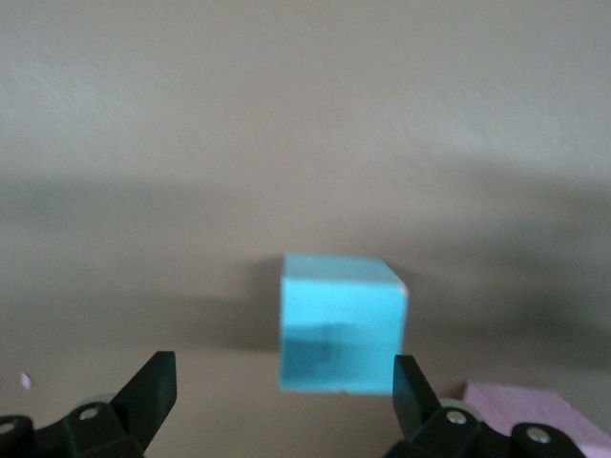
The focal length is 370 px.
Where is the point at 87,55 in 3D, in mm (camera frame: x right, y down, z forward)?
(-126, -101, 209)

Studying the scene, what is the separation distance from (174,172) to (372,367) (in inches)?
6.22

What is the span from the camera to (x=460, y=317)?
247 mm

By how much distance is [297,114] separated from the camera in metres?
0.220

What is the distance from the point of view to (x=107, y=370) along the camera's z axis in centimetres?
24.1

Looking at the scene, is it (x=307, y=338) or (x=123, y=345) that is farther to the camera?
(x=123, y=345)

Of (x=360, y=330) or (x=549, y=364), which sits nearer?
(x=360, y=330)

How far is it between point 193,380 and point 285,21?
0.760ft

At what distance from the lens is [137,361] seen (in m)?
0.241

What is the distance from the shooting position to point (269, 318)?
241mm

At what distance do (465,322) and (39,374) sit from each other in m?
0.283

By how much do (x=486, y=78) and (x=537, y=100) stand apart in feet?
0.118

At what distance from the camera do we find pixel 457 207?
234 mm

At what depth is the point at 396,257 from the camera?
238mm

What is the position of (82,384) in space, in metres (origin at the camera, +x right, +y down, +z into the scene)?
(-0.149, 0.100, 0.242)

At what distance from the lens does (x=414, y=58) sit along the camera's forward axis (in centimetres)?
21.8

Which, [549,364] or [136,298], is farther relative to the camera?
[549,364]

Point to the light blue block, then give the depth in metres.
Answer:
(341, 323), 0.178 metres
